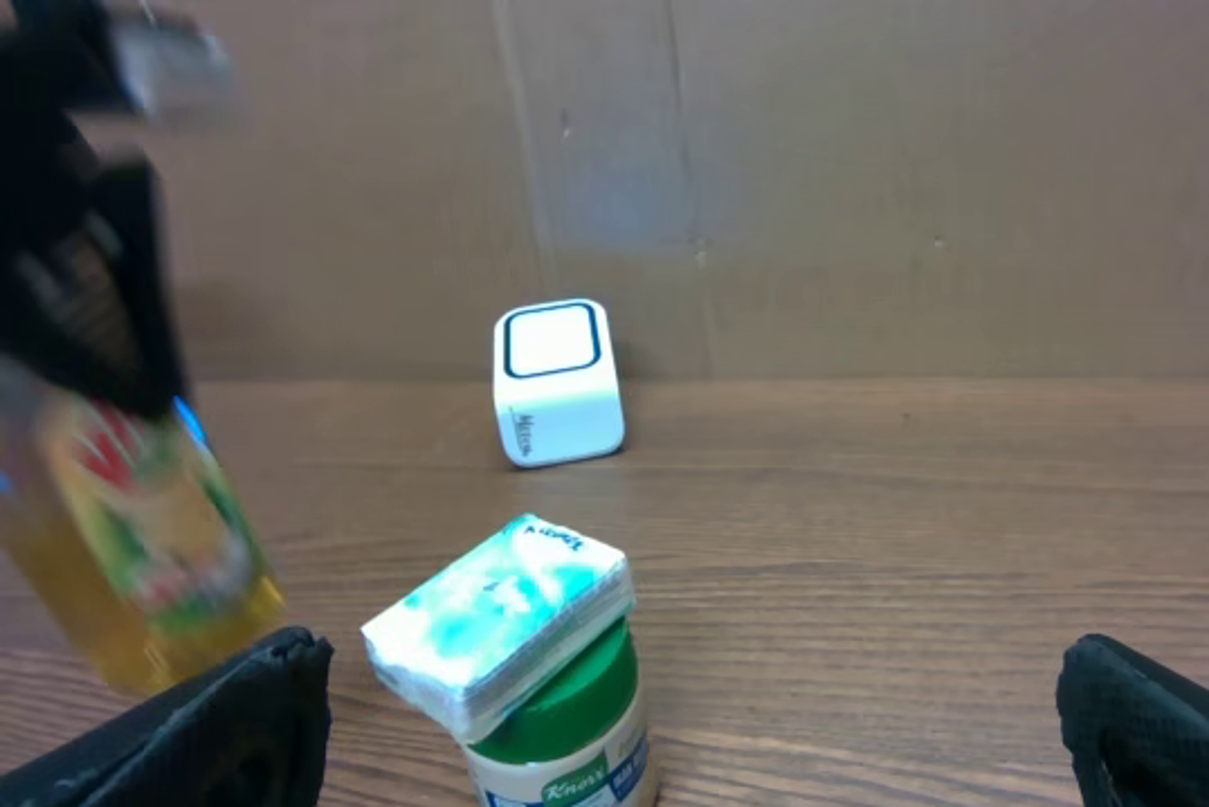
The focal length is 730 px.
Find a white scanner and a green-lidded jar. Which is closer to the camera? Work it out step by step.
White scanner: pixel (553, 385), depth ≈ 52.4 cm
Green-lidded jar: pixel (562, 754), depth ≈ 23.3 cm
Compare the depths: 23.3 < 52.4
Closer to the camera: green-lidded jar
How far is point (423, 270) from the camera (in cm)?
68.9
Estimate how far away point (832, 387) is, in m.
0.61
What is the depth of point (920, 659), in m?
0.33
